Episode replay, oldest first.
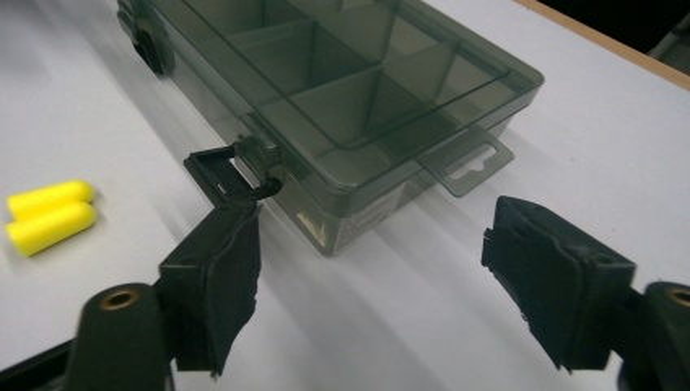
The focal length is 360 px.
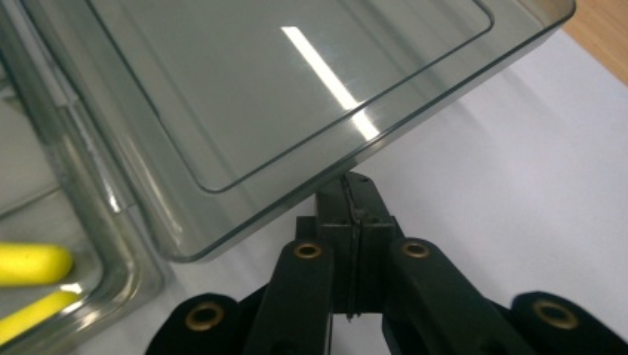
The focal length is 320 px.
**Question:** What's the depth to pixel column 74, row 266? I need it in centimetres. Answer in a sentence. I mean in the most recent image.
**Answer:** The distance from the camera to pixel column 74, row 266 comes out to 9.6 cm.

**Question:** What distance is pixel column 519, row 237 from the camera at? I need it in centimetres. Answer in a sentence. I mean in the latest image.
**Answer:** In camera coordinates, pixel column 519, row 237 has a depth of 11.9 cm.

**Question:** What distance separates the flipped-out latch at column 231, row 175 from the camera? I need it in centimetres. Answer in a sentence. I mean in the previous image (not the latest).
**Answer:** The distance from the camera to the flipped-out latch at column 231, row 175 is 12.9 cm.

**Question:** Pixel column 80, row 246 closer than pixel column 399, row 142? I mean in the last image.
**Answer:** yes

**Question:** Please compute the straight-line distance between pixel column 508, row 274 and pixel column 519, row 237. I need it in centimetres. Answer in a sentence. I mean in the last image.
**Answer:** The distance of pixel column 508, row 274 from pixel column 519, row 237 is about 1.5 cm.

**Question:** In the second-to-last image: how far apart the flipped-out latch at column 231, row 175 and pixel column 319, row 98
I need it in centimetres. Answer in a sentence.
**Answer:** Measured in 3D, the distance from the flipped-out latch at column 231, row 175 to pixel column 319, row 98 is 4.5 cm.

